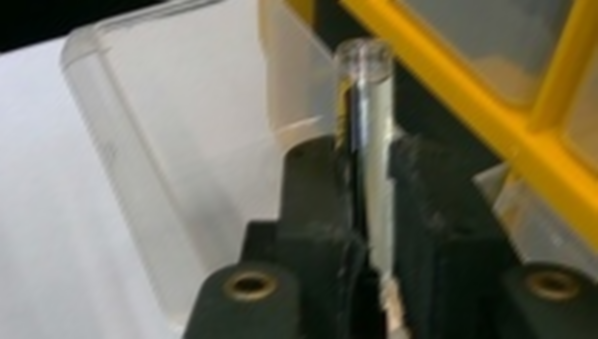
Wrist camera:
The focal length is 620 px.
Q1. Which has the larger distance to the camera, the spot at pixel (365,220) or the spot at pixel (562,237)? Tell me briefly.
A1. The spot at pixel (562,237) is further.

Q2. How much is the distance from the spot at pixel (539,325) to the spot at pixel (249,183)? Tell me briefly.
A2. I'd say 9.3 inches.

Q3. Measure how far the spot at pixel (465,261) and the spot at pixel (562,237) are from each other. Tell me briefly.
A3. Looks like 3.6 inches.

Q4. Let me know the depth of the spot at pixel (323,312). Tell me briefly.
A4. 3.0 inches from the camera.

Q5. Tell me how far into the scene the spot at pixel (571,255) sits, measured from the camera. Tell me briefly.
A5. Estimated at 5.9 inches.

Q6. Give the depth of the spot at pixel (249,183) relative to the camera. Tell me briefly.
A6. It's about 11.6 inches away.

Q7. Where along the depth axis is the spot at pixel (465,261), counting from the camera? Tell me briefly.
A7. The depth is 3.0 inches.

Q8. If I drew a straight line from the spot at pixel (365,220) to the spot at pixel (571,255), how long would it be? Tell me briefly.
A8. 3.2 inches

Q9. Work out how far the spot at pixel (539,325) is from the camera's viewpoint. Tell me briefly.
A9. Looks like 2.5 inches.

